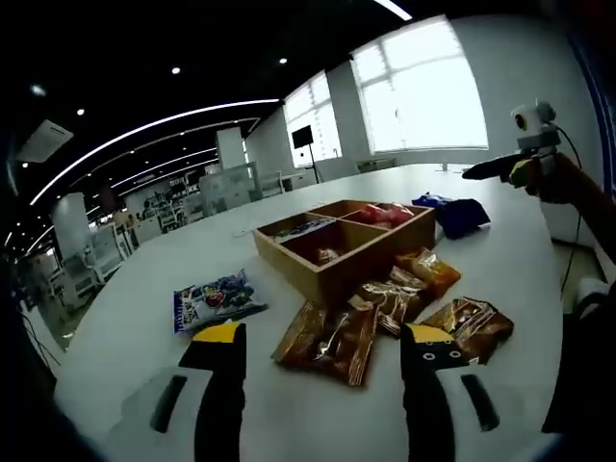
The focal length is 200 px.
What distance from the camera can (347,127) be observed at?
9.597 ft

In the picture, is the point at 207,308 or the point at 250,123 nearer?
the point at 207,308

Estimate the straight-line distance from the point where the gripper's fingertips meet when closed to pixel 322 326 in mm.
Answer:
23

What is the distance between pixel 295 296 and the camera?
0.208 metres

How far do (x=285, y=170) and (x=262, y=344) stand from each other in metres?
5.030

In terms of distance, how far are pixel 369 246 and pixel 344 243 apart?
9.9 centimetres

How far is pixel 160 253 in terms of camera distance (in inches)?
18.77

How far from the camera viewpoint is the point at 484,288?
14.5cm

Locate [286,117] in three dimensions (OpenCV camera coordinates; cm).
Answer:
(-80.6, -268.7, 414.0)

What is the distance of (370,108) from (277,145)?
2.916 metres

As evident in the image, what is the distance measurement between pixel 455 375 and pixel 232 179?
144.8 cm

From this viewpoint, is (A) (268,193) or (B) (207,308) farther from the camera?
(A) (268,193)

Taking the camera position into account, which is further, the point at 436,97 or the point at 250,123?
the point at 250,123

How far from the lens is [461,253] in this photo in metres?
0.214

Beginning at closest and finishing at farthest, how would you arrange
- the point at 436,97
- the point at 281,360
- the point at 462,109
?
the point at 281,360 < the point at 462,109 < the point at 436,97

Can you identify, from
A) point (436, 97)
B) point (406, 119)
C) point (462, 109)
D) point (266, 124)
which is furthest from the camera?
point (266, 124)

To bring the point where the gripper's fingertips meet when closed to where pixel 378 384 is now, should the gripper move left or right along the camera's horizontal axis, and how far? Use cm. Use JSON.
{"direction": "right", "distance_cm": 3.9}

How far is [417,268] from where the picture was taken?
0.183 m

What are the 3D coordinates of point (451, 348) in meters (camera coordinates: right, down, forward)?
(0.061, 0.054, 0.068)

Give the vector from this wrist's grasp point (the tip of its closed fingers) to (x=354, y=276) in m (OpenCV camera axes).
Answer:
(0.034, -0.010, 0.056)

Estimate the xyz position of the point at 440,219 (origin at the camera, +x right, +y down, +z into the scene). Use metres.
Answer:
(0.182, -0.019, 0.269)

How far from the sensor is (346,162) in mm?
1824

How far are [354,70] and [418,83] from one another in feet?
3.609

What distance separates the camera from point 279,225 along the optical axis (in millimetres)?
343

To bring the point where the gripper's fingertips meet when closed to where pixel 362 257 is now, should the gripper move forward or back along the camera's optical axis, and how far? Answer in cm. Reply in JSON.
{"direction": "forward", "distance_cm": 5.8}

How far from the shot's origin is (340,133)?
122.75 inches

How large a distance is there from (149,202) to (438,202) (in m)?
6.679
